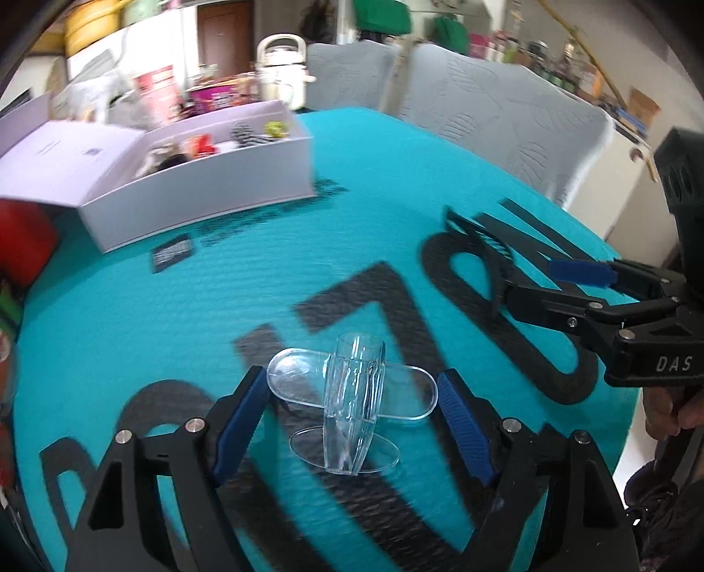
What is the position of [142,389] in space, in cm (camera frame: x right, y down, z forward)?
(-11.7, 5.2, 11.3)

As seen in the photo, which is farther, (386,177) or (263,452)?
(386,177)

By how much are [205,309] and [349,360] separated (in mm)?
104

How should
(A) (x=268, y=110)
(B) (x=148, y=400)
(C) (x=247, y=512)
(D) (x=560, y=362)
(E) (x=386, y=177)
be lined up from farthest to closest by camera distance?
1. (A) (x=268, y=110)
2. (E) (x=386, y=177)
3. (D) (x=560, y=362)
4. (B) (x=148, y=400)
5. (C) (x=247, y=512)

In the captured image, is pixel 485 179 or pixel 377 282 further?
pixel 485 179

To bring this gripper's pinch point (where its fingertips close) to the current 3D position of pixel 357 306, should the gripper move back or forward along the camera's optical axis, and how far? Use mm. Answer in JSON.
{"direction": "forward", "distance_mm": 27}

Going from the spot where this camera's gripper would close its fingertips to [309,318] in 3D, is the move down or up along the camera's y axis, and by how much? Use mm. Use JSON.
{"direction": "up", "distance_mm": 23}

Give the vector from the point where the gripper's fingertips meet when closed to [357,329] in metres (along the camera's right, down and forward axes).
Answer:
(0.004, -0.017, 0.017)

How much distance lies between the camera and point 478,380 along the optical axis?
0.130 metres

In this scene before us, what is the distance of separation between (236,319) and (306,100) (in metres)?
0.957

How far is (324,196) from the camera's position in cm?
23.1

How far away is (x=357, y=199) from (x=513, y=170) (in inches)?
14.09

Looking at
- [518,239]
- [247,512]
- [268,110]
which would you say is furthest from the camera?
[268,110]

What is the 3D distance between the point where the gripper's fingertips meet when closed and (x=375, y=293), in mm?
52

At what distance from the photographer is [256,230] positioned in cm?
19.7

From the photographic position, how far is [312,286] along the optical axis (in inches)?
6.48

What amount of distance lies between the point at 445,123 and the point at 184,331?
1.842ft

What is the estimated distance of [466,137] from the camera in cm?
42.4

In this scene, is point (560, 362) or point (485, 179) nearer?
point (560, 362)

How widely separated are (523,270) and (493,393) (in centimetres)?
11.6

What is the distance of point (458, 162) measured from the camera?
30.3cm

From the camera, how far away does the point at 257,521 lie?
8.2 cm

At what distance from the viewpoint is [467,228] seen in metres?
0.203

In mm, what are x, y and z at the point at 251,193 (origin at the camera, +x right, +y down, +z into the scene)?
(-85, -88, 208)

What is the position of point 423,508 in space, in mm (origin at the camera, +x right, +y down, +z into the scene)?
(32, 93, 89)

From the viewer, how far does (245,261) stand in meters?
0.176
